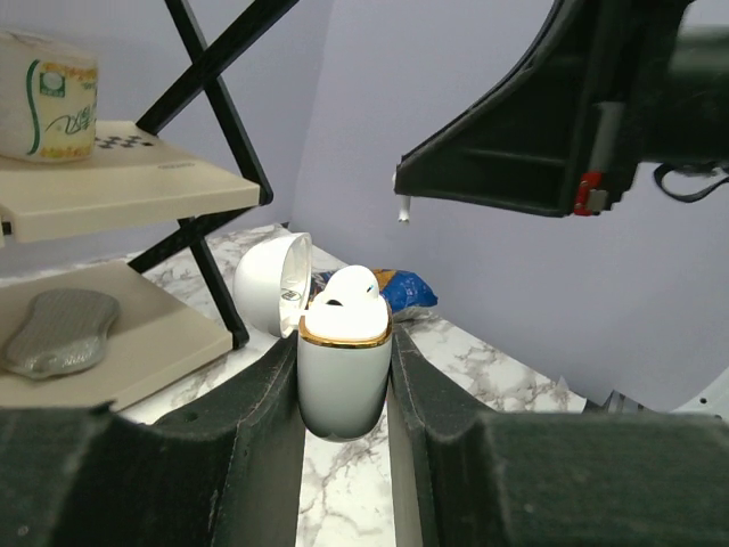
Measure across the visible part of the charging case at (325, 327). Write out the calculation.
Physical size ≈ 5.7 cm
Opposite edges: (274, 240), (379, 416)
Apparent size = √((379 - 274)² + (416 - 240)²) = 205 px
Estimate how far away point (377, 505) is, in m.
0.45
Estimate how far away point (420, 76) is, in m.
0.79
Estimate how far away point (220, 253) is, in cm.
81.9
